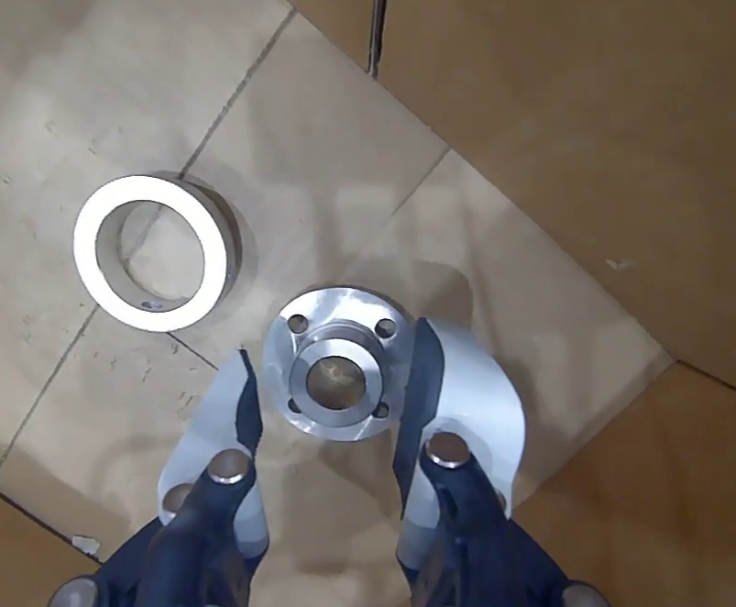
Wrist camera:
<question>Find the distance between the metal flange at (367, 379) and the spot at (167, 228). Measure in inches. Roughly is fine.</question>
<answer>3</answer>
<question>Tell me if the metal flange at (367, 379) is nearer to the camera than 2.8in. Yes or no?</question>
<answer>no</answer>
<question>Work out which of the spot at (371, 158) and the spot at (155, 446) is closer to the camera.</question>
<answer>spot at (371, 158)</answer>
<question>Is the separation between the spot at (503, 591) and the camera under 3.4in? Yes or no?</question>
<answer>yes</answer>
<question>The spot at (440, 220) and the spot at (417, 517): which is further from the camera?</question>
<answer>spot at (440, 220)</answer>
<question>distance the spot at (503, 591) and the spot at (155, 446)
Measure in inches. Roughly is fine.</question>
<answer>6</answer>
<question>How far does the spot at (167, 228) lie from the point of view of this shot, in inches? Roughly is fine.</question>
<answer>6</answer>
